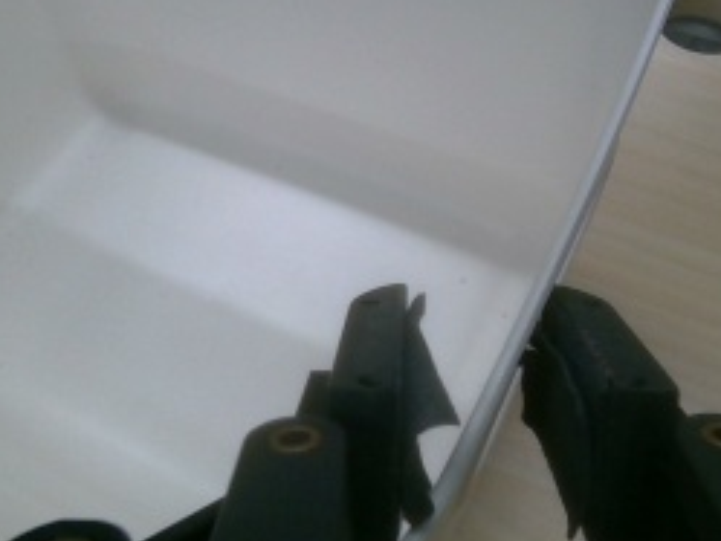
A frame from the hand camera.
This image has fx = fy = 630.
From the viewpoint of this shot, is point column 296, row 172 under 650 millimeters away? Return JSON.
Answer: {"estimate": true}
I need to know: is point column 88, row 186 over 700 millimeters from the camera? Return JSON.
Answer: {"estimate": false}
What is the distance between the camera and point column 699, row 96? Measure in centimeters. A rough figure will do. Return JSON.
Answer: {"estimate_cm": 29}
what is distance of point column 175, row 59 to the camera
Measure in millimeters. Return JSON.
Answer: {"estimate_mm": 276}
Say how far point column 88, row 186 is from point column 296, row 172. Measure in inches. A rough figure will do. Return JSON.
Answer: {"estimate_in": 4}
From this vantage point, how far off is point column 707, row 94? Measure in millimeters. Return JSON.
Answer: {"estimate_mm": 290}
